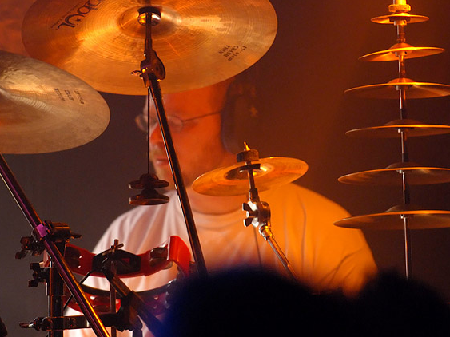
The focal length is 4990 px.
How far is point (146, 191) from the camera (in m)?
8.425
